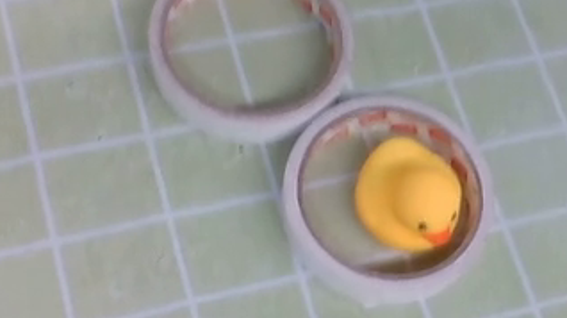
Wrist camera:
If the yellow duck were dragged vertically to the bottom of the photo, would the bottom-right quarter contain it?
yes
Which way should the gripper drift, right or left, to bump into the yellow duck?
right
